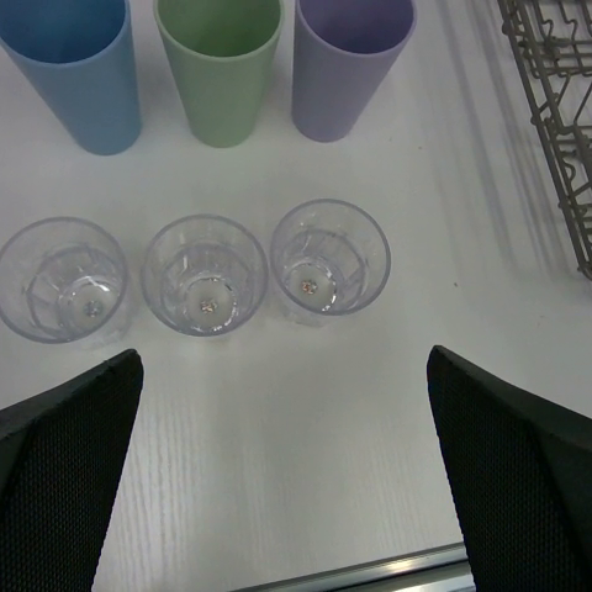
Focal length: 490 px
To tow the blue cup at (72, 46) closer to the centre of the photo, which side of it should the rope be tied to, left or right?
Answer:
Right
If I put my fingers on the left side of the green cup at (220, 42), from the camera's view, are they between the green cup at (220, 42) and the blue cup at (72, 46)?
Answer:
Yes
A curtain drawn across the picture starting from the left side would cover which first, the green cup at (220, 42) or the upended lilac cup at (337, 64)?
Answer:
The green cup
